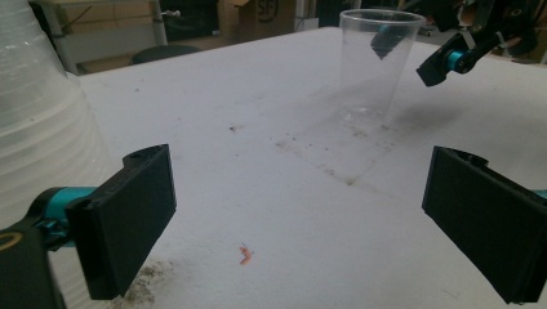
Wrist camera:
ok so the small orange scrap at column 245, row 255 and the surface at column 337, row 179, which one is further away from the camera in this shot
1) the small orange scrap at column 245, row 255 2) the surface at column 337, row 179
2)
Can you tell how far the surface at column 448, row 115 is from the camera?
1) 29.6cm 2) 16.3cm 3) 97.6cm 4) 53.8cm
1)
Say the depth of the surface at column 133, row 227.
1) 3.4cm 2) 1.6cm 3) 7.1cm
3)
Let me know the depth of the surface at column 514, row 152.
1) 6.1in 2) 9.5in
2)
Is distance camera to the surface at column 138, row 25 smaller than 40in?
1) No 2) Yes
1)
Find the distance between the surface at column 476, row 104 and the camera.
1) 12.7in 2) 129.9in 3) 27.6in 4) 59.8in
1)
